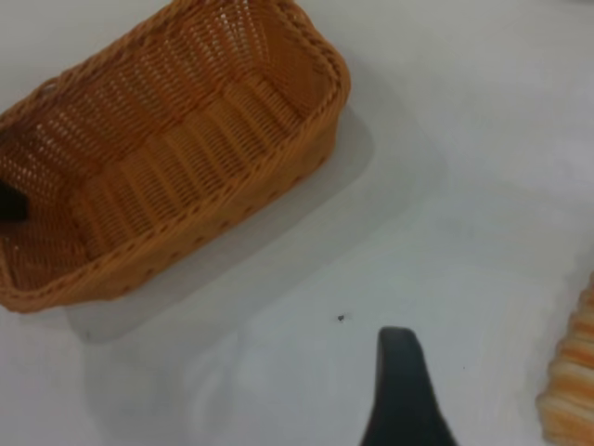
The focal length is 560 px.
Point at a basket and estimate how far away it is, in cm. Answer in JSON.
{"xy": [145, 150], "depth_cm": 50.3}
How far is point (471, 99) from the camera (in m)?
0.456
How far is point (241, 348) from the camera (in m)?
0.415
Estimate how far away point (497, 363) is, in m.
0.364
